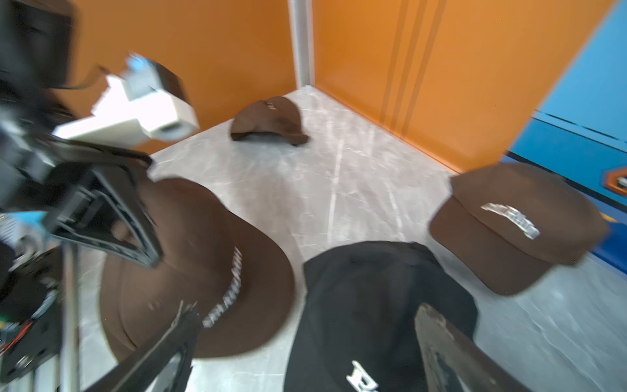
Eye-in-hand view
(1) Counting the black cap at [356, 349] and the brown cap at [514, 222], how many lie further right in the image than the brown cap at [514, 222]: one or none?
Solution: none
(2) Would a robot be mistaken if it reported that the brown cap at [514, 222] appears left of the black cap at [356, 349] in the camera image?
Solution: yes
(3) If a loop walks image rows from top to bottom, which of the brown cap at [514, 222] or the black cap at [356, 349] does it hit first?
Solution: the brown cap
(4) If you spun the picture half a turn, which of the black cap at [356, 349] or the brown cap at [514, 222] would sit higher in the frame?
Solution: the black cap
